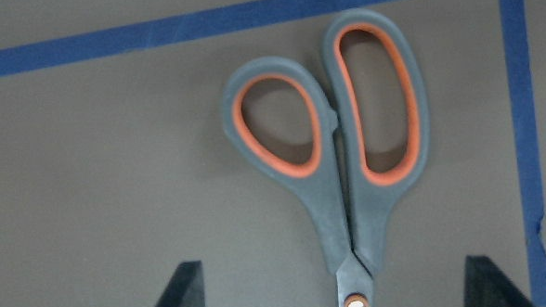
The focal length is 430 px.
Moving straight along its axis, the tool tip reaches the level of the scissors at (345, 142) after 12 millimetres.
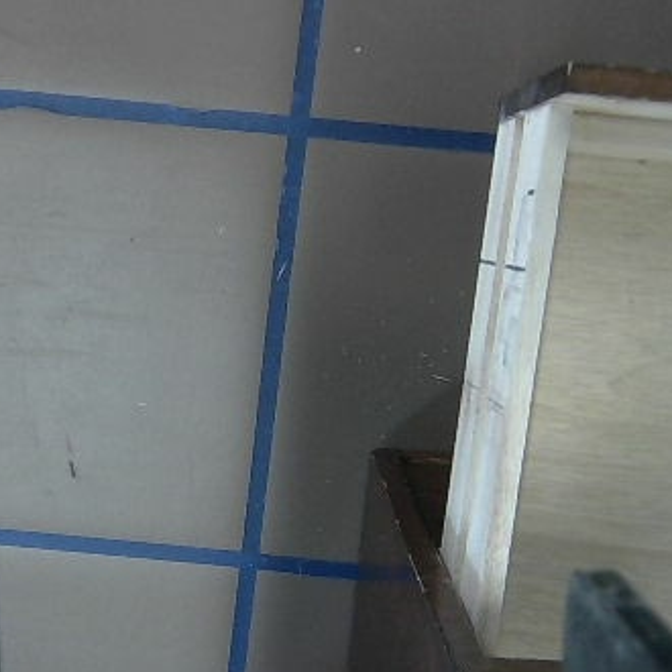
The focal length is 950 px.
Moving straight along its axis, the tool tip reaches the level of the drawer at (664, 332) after 220 millimetres.
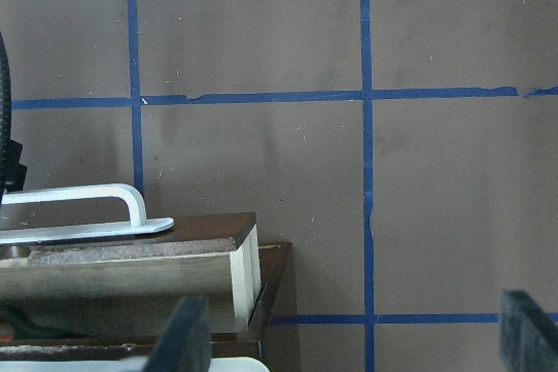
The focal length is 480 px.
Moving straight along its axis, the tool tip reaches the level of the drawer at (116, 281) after 216 millimetres.
